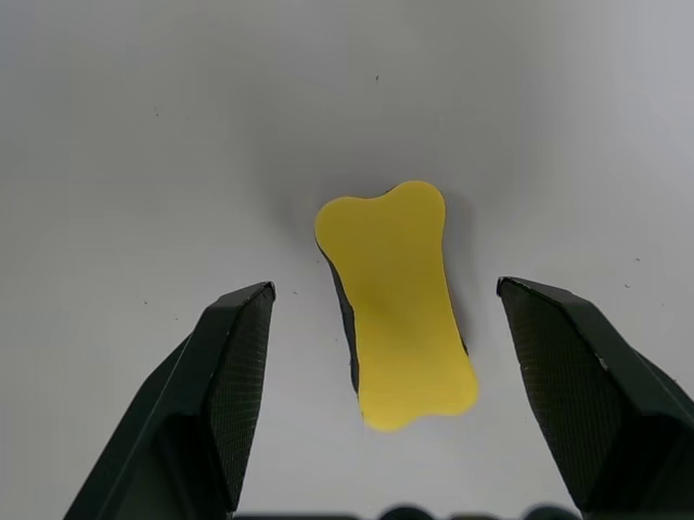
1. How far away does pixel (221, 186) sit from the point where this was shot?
12.6 cm.
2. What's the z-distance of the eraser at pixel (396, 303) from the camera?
12.1 cm.
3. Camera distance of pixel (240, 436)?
7.5 cm.
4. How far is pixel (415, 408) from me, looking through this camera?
12.4 cm.
